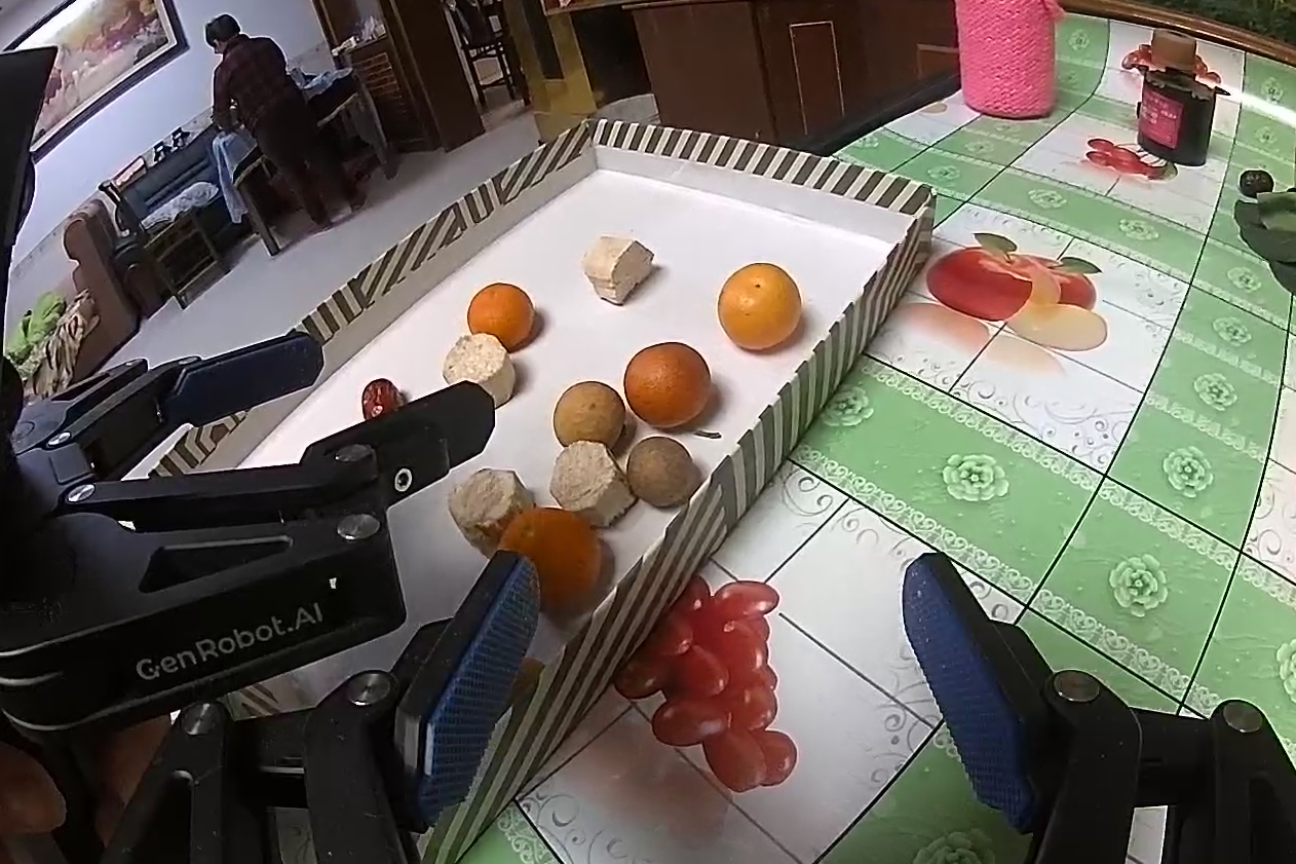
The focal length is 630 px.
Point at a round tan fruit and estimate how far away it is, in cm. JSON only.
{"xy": [588, 408], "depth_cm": 21.4}
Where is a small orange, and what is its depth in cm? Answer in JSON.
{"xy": [760, 306], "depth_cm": 23.6}
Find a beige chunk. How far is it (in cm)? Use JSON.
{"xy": [588, 483], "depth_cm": 19.6}
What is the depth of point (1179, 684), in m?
0.128
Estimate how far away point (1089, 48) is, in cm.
44.4
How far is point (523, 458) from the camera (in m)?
0.229
